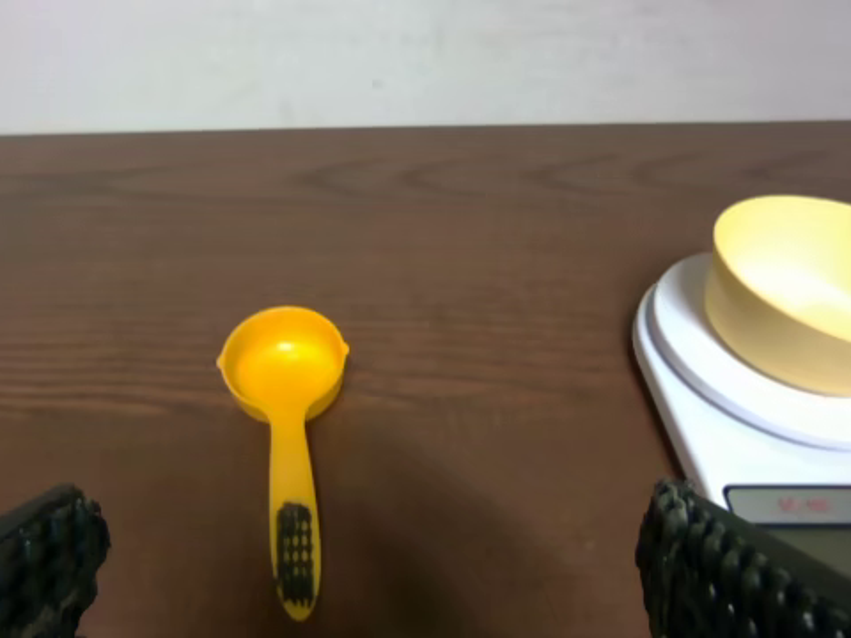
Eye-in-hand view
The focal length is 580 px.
**Question:** Stitching this image onto the left end of a panorama, would the white scale located at (816,463) sit nearer the stitch line than the far edge?
(1) no
(2) yes
**Answer:** 2

**Question:** Sorting the image centre and the yellow scoop located at (284,355) by x ascending, which comes first, the centre or the object?
(1) the object
(2) the centre
**Answer:** 1

**Question:** If you guide a person facing the camera toward the white scale located at (816,463) by clock directions, with 12 straight ahead, is it closer to 3 o'clock or 9 o'clock?
(1) 3 o'clock
(2) 9 o'clock
**Answer:** 2

**Question:** Is there more horizontal room between the yellow scoop located at (284,355) and the left edge of the photo than between it and the right edge?
(1) yes
(2) no
**Answer:** 2

